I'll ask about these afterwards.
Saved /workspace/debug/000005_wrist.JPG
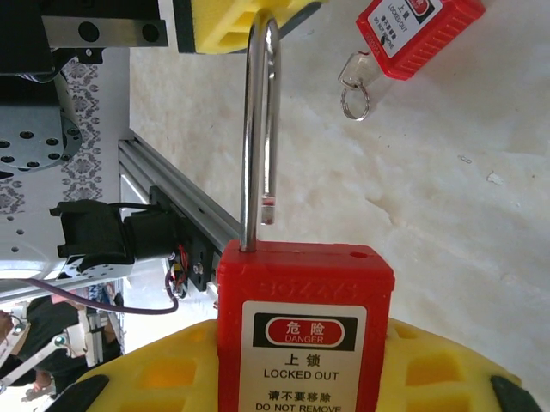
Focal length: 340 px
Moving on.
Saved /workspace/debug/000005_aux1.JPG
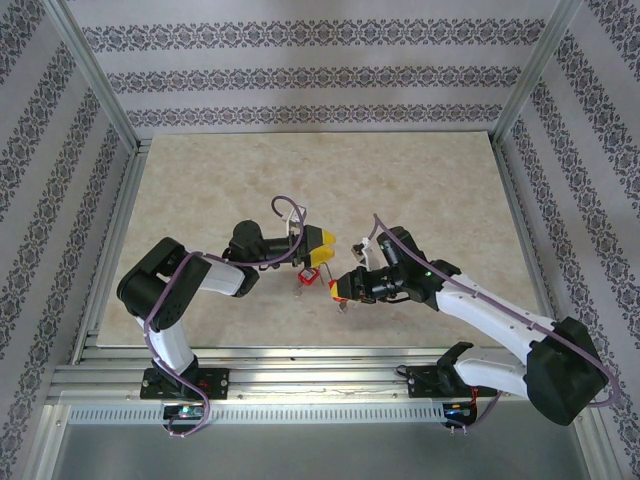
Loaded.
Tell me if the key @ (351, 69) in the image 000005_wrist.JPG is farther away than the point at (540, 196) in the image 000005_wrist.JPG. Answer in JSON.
{"result": true}
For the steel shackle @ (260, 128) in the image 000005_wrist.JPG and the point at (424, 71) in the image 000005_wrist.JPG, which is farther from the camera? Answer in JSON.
{"result": "point at (424, 71) in the image 000005_wrist.JPG"}
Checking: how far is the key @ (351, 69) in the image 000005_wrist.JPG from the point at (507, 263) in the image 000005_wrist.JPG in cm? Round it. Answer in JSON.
{"result_cm": 14}
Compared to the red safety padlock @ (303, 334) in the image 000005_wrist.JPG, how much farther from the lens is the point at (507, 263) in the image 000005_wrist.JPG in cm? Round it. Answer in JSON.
{"result_cm": 8}
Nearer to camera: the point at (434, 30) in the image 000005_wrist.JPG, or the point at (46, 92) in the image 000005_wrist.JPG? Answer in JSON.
{"result": "point at (434, 30) in the image 000005_wrist.JPG"}
